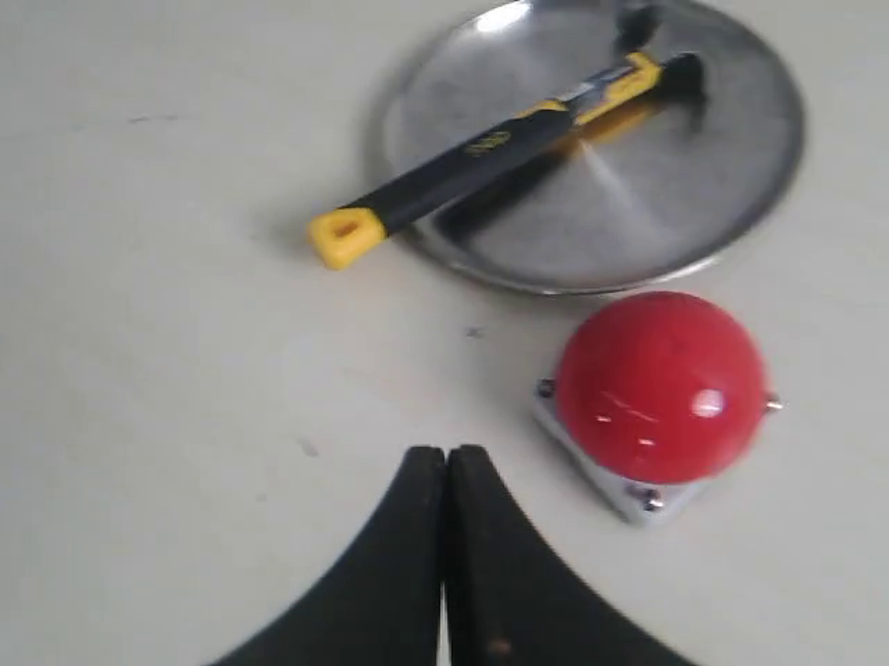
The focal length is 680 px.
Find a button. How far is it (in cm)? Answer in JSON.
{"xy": [663, 382], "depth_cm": 25.7}
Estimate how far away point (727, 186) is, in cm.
40.4
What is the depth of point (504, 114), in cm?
45.6
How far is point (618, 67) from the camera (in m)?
0.43
